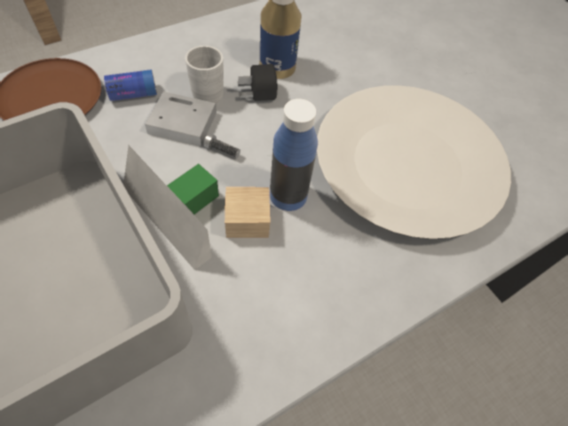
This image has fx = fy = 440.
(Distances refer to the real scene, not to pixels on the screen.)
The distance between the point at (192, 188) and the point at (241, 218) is 6.7 cm.
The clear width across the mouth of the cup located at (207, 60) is 4.2 cm.
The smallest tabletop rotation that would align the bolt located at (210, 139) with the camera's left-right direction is 26 degrees.
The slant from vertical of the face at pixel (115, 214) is 90 degrees.
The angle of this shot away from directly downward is 32 degrees.
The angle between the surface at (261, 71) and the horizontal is 0 degrees.
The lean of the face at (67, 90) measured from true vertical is 90 degrees.
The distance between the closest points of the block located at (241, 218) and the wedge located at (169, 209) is 2.7 cm.
